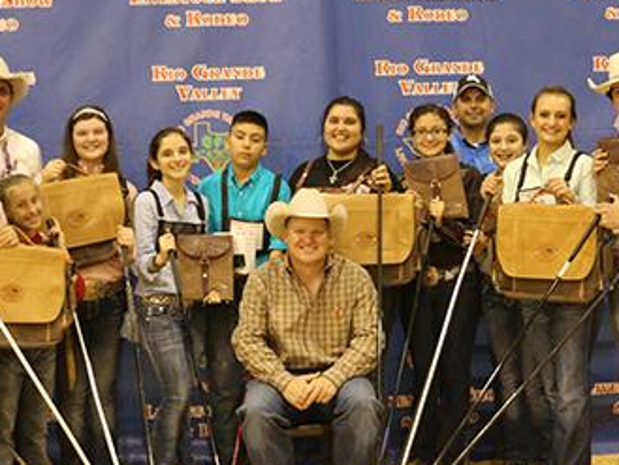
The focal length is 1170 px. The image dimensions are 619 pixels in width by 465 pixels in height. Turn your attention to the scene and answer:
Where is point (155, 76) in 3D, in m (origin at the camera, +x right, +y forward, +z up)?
(-0.79, 6.02, 0.80)

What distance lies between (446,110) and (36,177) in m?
2.02

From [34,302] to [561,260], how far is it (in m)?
2.10

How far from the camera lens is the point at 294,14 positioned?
6046 millimetres

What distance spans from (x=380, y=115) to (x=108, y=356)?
1925mm

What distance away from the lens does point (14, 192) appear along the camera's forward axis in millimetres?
4612

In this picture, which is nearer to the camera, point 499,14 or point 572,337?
point 572,337

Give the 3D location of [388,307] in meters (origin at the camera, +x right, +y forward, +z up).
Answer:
(0.37, 5.44, -0.35)

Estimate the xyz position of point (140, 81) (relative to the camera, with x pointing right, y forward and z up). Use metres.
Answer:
(-0.87, 6.03, 0.77)

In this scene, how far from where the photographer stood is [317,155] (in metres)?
6.05

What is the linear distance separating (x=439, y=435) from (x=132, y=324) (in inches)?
64.8

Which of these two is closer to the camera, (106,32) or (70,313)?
(70,313)

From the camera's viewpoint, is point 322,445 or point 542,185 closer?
point 542,185

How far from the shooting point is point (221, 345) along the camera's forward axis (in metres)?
5.41

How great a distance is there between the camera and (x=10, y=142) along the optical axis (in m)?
5.24

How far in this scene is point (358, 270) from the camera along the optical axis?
4800mm

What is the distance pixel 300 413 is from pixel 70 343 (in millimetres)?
1072

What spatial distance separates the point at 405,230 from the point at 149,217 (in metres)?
1.15

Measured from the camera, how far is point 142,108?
6.03 m

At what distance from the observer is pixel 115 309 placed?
17.3 feet

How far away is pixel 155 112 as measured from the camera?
6031 mm
